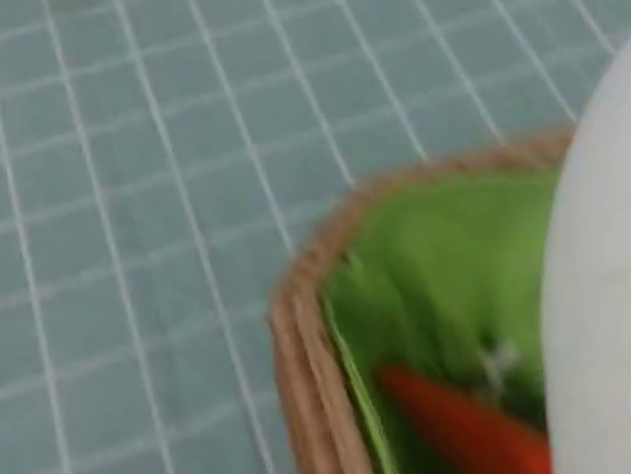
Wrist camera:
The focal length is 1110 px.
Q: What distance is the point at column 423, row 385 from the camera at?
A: Measured from the camera, the point at column 423, row 385 is 0.381 m away.
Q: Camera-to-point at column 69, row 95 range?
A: The estimated depth of the point at column 69, row 95 from the camera is 0.659 m.
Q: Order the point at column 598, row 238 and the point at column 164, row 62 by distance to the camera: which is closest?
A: From the camera's viewpoint, the closer of the point at column 598, row 238 and the point at column 164, row 62 is the point at column 598, row 238.
